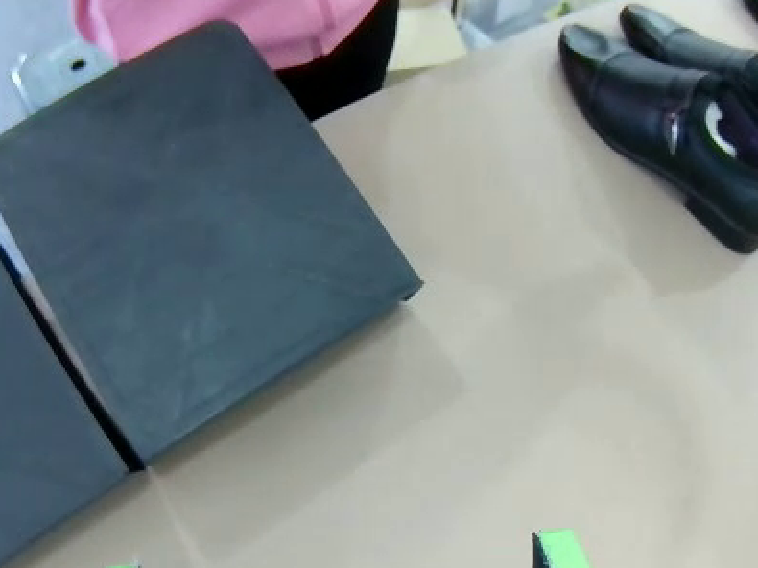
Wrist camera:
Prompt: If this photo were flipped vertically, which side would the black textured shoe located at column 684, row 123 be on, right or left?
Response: right

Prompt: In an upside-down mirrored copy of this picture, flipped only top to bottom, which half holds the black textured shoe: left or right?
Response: right

